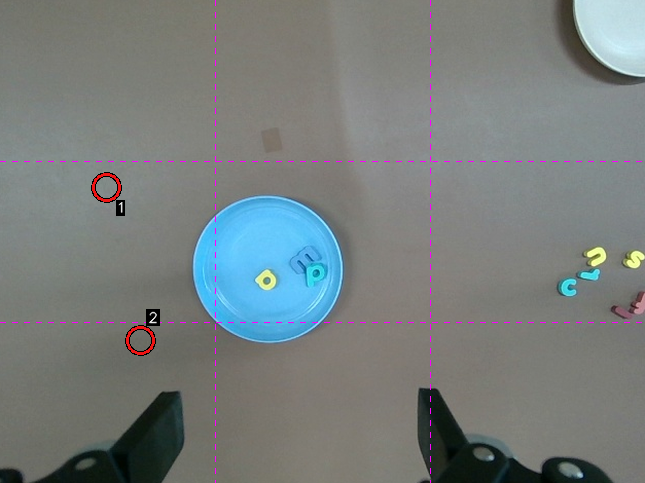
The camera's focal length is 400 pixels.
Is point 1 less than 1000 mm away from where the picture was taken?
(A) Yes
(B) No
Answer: A
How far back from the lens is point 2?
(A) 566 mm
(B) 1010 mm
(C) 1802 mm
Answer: A
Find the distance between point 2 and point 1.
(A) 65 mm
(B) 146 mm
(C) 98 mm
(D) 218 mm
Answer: D
